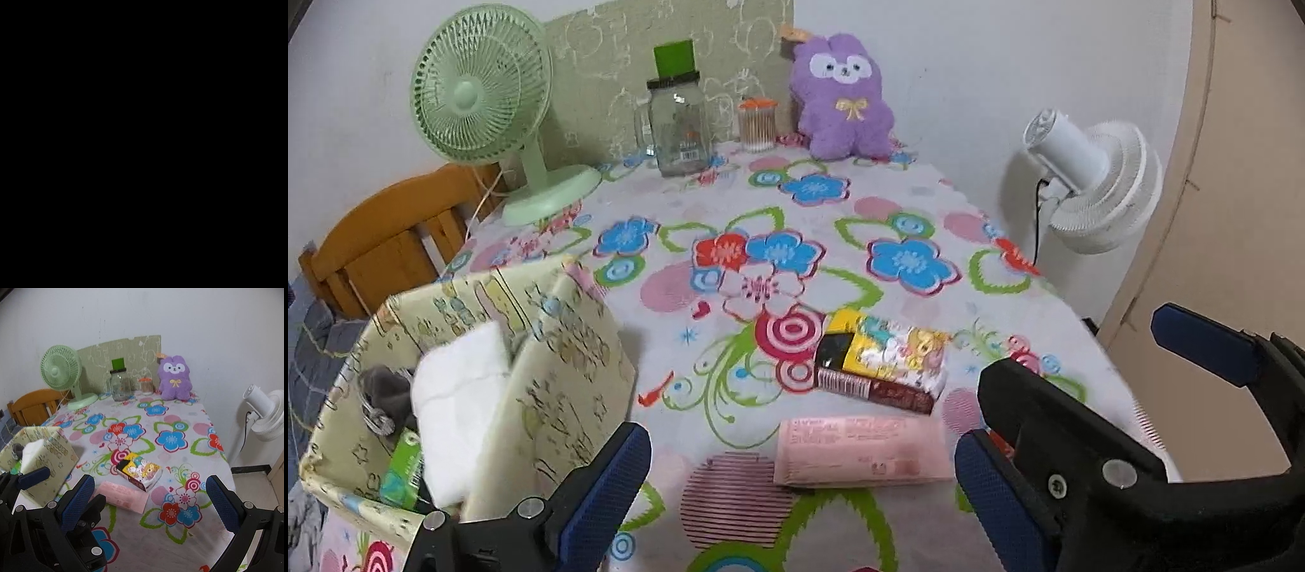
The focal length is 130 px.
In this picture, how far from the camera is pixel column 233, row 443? about 75.6 cm
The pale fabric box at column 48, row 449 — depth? about 20.6 cm
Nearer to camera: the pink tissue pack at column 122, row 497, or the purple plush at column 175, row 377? the pink tissue pack
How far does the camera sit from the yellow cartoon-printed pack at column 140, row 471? about 23.0 cm
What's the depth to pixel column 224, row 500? about 6.9 cm
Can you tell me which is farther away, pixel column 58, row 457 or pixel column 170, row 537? pixel column 58, row 457
